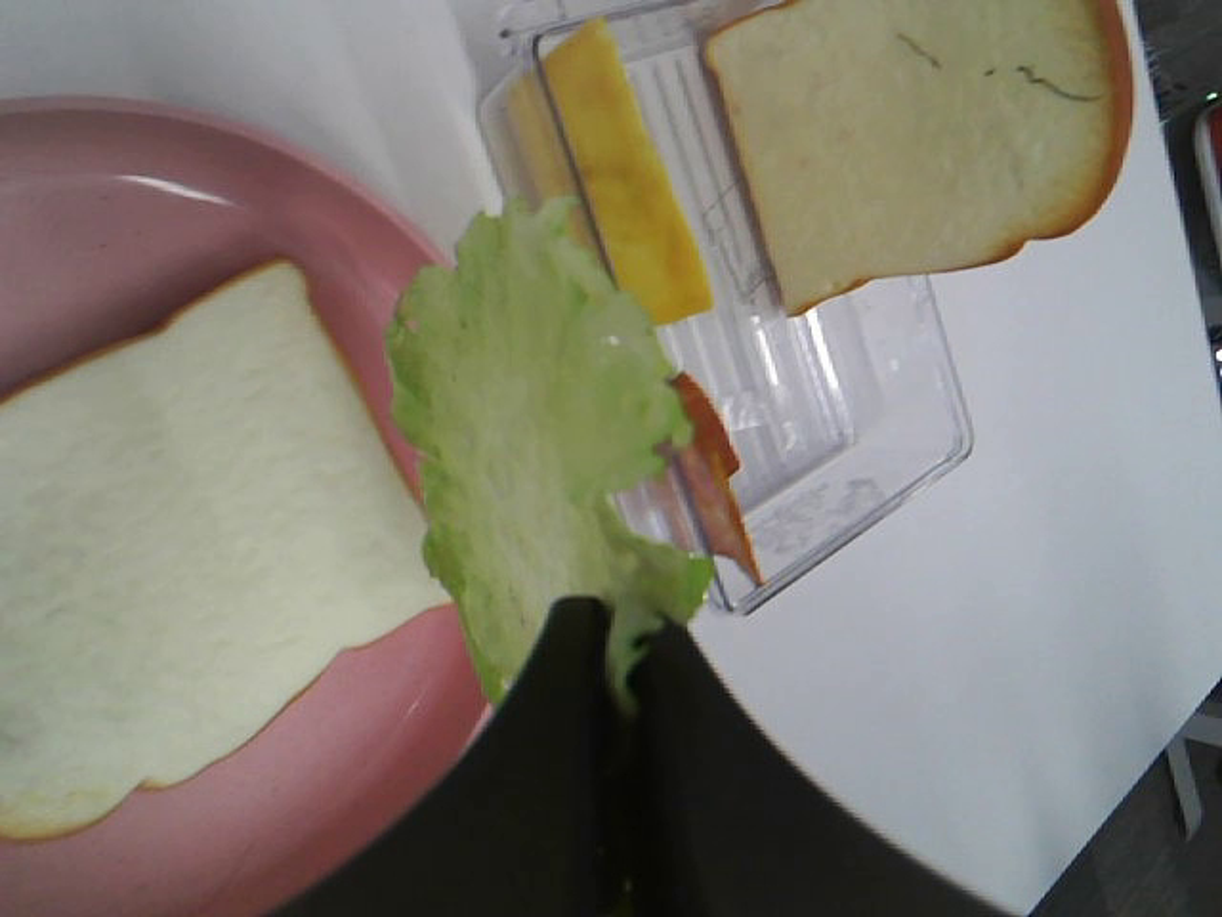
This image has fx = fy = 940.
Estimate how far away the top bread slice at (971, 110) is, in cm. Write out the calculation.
True size: about 13.3 cm
Edges: (744, 170), (1128, 69)
Size in the image = sqrt((1128 - 744)^2 + (170 - 69)^2) = 397 px
Distance = focal length * true size / size in the image = 940 * 13.3 / 397 = 31.5 cm
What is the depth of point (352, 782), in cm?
27.2
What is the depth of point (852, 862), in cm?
6.5
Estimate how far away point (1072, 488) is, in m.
0.490
